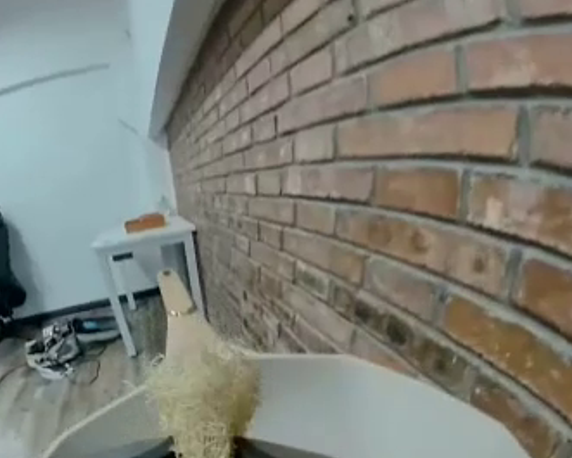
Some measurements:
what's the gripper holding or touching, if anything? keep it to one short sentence it seems to be holding a brush-like thing with pale, straw-coloured bristles.
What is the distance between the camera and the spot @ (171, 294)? Approximately 26.3 centimetres
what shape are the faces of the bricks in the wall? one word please rectangular
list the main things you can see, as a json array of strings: ["brick wall", "white wall", "small white table", "orange-brown object on the table", "brush-like thing with pale bristles", "white surface under the bristles", "pile of stuff on the floor", "wood-look floor"]
